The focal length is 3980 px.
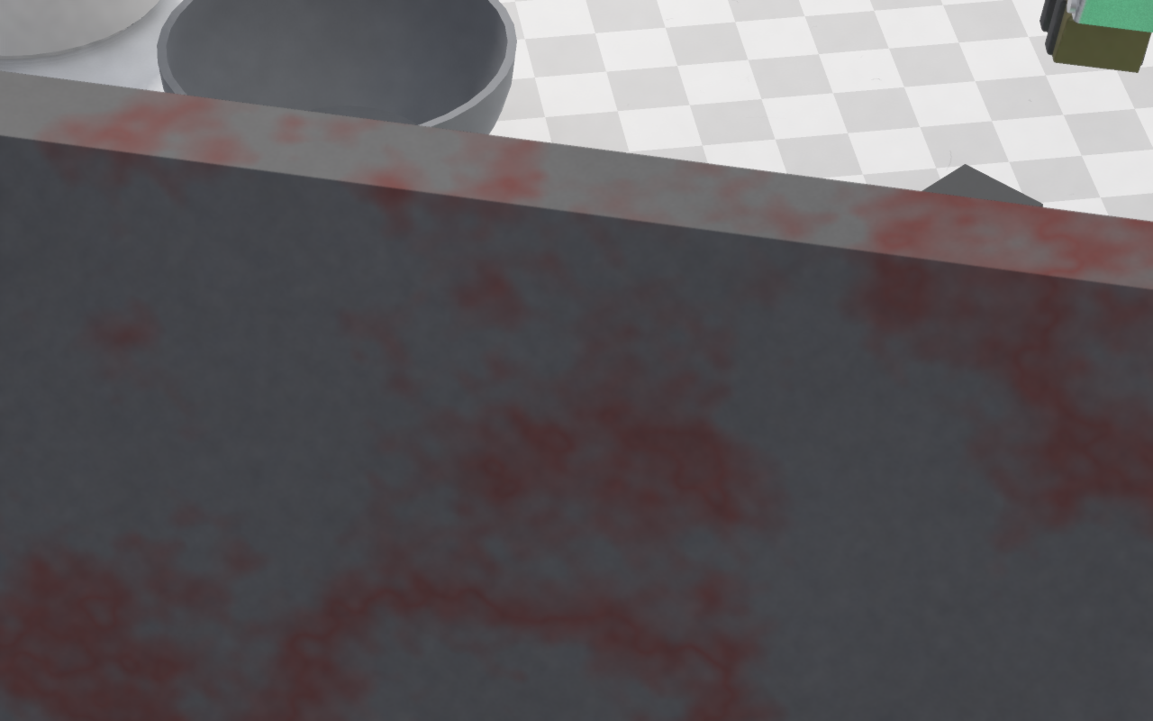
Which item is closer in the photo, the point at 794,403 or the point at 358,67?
the point at 794,403

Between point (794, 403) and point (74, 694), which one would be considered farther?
point (74, 694)

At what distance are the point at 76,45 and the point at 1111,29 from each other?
43.0 centimetres

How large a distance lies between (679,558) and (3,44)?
670 mm

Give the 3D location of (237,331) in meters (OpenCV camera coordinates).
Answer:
(-0.062, -0.005, 0.724)

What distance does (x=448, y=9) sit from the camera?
1.310m

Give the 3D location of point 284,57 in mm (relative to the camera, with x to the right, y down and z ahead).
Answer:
(-97, -101, 1320)

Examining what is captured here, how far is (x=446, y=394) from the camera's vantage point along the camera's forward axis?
0.722 m

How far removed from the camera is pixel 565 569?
740 mm

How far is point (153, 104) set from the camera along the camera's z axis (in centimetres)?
71.8

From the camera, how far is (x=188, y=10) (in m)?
1.289

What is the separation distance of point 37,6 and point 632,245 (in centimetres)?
68.6

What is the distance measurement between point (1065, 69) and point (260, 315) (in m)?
0.673

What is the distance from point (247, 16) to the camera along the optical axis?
131.2 centimetres

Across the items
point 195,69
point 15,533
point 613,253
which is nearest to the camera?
point 613,253

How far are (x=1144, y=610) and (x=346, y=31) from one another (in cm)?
65.4

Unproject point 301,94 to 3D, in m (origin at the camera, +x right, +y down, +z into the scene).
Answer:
(-0.091, -0.088, 1.321)

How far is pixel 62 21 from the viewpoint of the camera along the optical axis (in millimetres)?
1350

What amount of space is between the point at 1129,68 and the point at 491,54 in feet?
0.929

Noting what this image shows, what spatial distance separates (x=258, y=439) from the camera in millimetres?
739

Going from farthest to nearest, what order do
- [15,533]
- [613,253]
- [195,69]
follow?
[195,69], [15,533], [613,253]

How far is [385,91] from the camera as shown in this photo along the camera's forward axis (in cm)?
132.1
